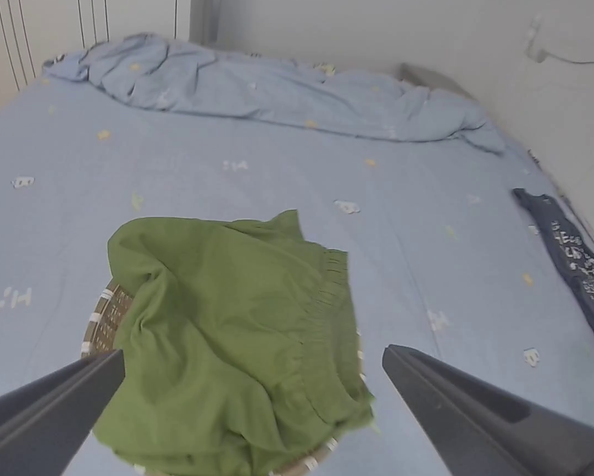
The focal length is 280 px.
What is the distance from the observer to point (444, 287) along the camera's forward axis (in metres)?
0.481

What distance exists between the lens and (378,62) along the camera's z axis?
5.164 ft

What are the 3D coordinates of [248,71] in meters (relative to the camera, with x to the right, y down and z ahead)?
(-0.128, -0.477, 0.726)

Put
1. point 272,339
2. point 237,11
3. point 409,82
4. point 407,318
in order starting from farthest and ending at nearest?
point 409,82, point 237,11, point 407,318, point 272,339

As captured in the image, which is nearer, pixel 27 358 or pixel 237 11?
pixel 27 358

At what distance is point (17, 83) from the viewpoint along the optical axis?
81.9 cm

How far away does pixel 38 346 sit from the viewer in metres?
0.243

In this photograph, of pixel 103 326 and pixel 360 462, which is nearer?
pixel 103 326

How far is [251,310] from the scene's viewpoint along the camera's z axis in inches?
11.19

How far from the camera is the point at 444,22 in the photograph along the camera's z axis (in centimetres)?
139.0

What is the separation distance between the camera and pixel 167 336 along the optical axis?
0.212 metres

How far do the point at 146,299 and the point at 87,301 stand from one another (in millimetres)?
164

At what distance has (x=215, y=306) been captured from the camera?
28.3 cm

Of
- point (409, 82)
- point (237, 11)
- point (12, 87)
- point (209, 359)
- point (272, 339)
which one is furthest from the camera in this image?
point (409, 82)

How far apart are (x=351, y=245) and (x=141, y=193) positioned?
14.53 inches

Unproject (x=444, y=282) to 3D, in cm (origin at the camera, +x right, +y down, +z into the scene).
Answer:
(26.5, 8.0, 48.8)

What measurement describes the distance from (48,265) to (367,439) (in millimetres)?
476

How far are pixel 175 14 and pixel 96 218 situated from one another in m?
0.942

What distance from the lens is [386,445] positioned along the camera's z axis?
11.74 inches

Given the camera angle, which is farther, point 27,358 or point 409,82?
point 409,82

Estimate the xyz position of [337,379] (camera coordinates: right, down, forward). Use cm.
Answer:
(4.0, 13.0, 25.0)

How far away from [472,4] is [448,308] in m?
1.950

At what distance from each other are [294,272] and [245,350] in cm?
9.2
